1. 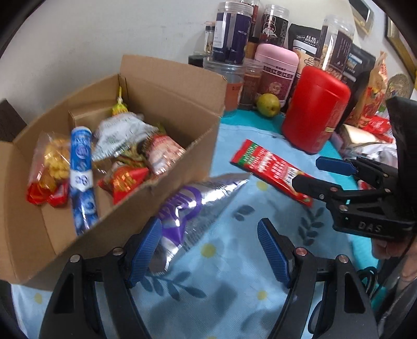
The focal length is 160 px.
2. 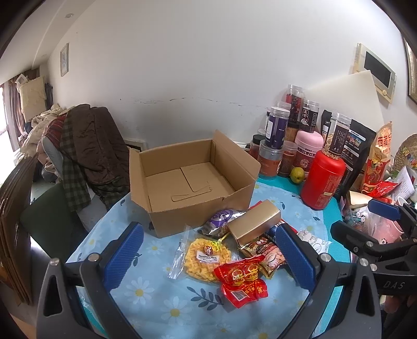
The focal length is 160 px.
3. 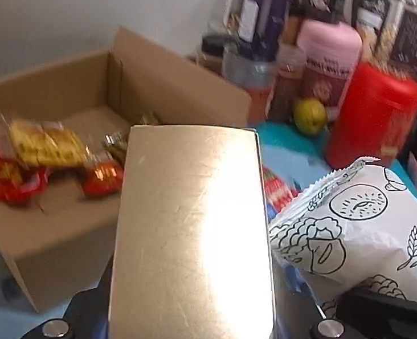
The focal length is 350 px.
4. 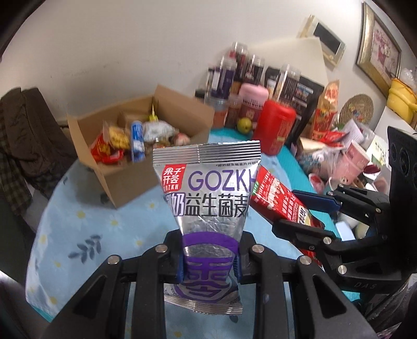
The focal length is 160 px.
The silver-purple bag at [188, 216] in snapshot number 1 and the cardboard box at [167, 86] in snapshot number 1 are 14 cm apart.
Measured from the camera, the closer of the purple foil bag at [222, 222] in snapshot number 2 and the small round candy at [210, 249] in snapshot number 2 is the small round candy.
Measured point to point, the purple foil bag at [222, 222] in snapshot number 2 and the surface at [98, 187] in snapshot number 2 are 71 cm apart.
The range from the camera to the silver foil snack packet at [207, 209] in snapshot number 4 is 8 cm.
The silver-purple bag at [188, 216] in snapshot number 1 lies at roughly 12 cm from the camera.
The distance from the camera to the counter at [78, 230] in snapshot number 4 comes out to 18 cm.
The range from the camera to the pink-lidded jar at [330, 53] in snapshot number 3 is 48 cm.
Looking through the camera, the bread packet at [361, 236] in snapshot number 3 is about 10 cm away.
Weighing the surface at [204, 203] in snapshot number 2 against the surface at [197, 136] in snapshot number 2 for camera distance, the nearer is the surface at [204, 203] in snapshot number 2.
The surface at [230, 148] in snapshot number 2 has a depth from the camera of 42 cm.
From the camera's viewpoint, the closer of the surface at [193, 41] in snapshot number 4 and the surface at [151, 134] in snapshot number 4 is the surface at [151, 134] in snapshot number 4.
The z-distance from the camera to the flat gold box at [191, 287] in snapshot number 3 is 9 cm.
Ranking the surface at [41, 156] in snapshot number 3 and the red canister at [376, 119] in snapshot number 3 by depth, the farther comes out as the red canister at [376, 119] in snapshot number 3.
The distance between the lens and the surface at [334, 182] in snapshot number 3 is 13 cm.
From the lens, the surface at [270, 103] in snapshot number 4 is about 37 cm away.
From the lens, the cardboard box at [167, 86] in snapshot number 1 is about 16 cm away.
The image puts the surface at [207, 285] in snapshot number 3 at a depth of 9 cm.
